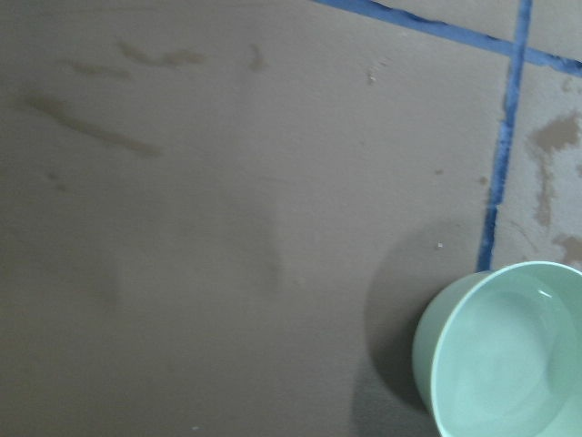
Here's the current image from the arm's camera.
Can you estimate how far pixel (61, 272) is from pixel (205, 402), in millimeters? -> About 104 mm.
From this vantage point, how far off is pixel (476, 325), in millimeters? -> About 259 mm.
Tell me the distance from the viewpoint to pixel (296, 309). Answer in millimeters. -> About 244 mm.
Quick one: depth of pixel (205, 402), in millimeters? -> About 234 mm.
Depth reading at pixel (325, 154), in millimeters? -> About 248 mm.
Please determine how far apart pixel (296, 309) and pixel (325, 154) are. Answer in millimeters. -> About 92 mm.
Looking at this photo, what's the depth of pixel (61, 272), in millimeters? -> About 220 mm.
What's the camera's distance to pixel (240, 246), in millimeters? -> About 238 mm.
